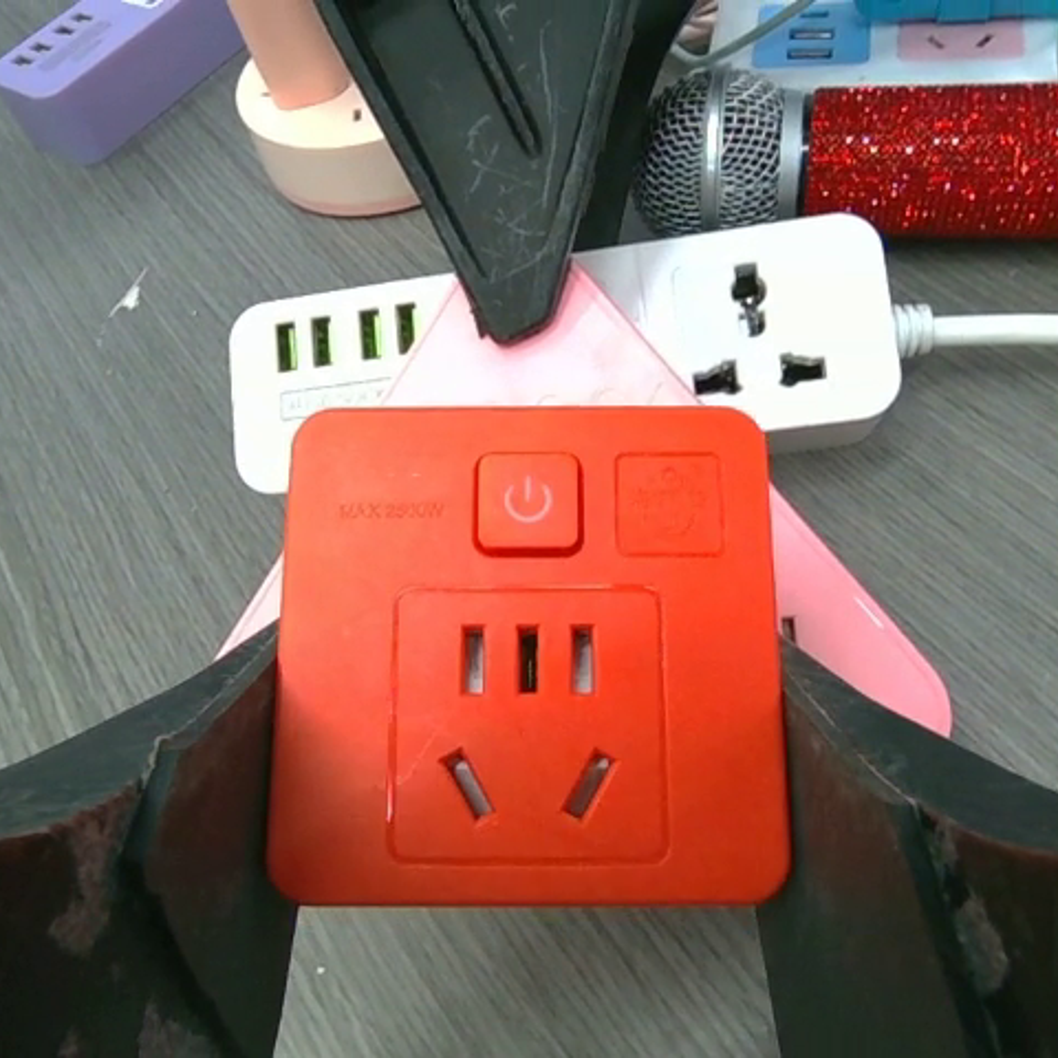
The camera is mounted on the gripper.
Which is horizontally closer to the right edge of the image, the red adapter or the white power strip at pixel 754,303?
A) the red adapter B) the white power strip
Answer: B) the white power strip
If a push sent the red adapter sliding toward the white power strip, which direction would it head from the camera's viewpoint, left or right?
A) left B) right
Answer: B) right
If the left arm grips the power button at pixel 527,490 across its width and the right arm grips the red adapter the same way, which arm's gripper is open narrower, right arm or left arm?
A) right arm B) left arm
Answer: B) left arm
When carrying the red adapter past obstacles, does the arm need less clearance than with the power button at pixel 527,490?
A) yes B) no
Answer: B) no
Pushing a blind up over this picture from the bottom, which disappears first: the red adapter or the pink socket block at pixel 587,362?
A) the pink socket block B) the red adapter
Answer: B) the red adapter
